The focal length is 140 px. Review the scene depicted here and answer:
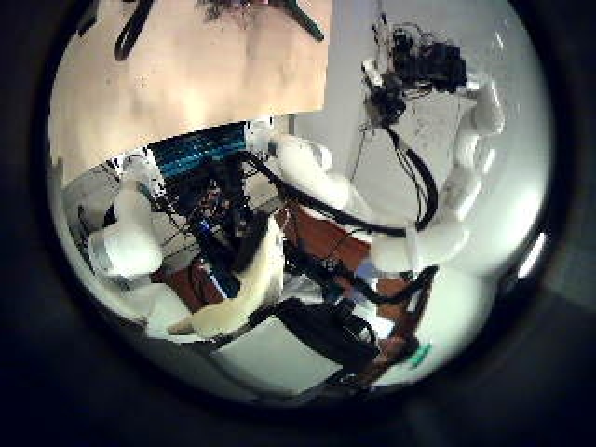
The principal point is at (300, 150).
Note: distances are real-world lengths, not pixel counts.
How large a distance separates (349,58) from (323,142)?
0.794 meters

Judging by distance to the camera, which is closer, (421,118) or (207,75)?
(207,75)

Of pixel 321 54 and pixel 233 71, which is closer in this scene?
pixel 233 71

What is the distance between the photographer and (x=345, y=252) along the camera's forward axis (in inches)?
45.76

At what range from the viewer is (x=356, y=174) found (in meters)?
1.211

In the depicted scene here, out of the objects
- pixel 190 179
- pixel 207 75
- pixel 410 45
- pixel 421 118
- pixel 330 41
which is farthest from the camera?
pixel 330 41

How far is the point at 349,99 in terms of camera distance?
3.549 ft

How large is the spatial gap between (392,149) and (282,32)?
3.344 feet

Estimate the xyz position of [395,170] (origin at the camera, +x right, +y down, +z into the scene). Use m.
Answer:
(0.742, 0.150, 0.958)

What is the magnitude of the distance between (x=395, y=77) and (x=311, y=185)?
27.9cm

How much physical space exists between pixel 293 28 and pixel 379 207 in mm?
1419

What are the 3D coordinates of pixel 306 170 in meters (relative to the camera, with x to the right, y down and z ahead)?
(0.014, 0.044, 0.316)

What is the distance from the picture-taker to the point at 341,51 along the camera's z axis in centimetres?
98.3

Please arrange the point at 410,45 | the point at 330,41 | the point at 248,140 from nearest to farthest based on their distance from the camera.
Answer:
the point at 410,45, the point at 248,140, the point at 330,41

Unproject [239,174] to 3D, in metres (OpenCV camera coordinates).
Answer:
(-0.254, 0.096, 0.558)

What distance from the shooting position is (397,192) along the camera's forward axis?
979 millimetres

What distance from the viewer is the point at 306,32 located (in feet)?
1.606

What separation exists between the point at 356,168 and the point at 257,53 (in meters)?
1.134

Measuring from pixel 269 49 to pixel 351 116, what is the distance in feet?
2.887

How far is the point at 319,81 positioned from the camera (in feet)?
2.197

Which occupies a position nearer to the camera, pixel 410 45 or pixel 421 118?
pixel 410 45

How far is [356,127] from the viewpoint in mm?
1108

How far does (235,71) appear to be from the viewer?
0.364 m
